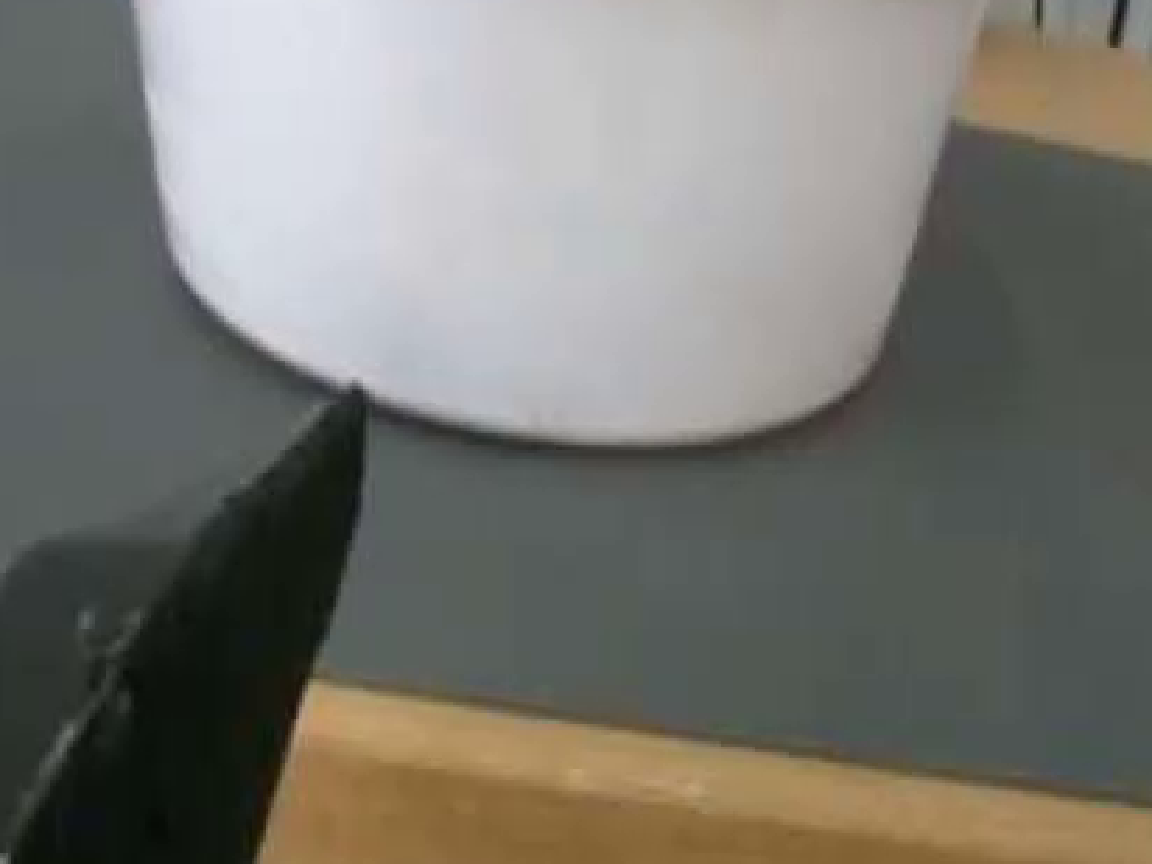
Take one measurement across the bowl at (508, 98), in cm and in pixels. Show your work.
Real size ≈ 18.4 cm
Endpoints: (139, 58), (939, 146)
Apparent size = √((939 − 139)² + (146 − 58)²) = 805 px
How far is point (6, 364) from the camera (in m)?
0.300
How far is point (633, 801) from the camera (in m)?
0.252
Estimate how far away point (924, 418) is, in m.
0.372
